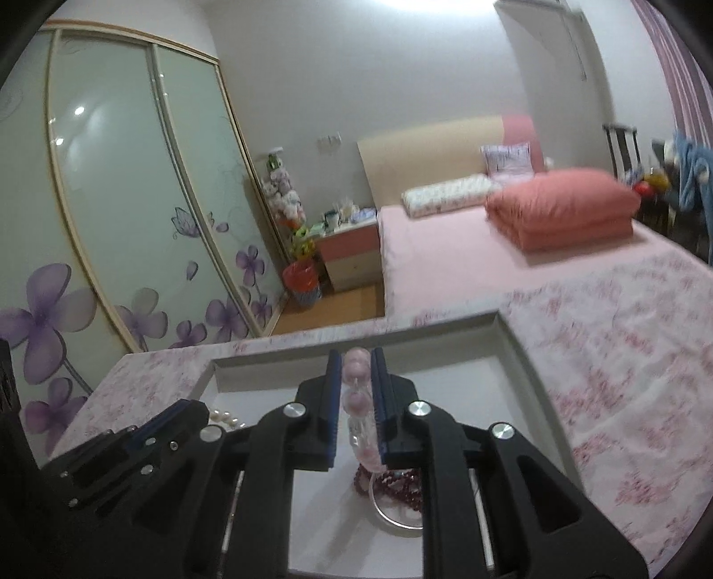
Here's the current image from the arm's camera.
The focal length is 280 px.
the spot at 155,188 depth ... 103 cm
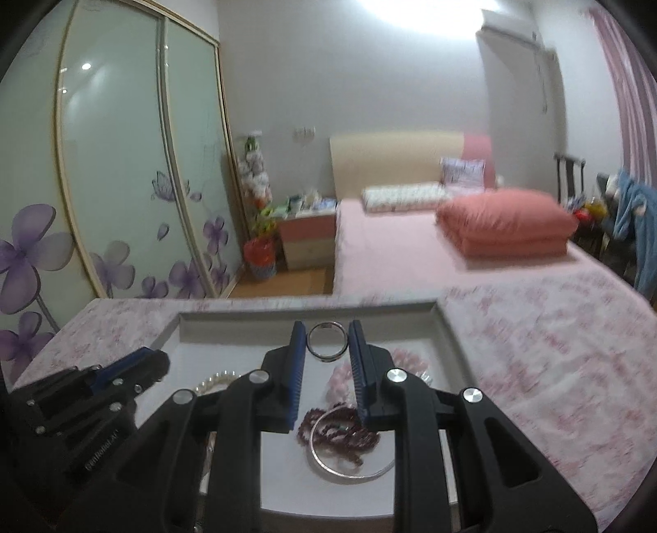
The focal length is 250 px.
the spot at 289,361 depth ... 9 cm
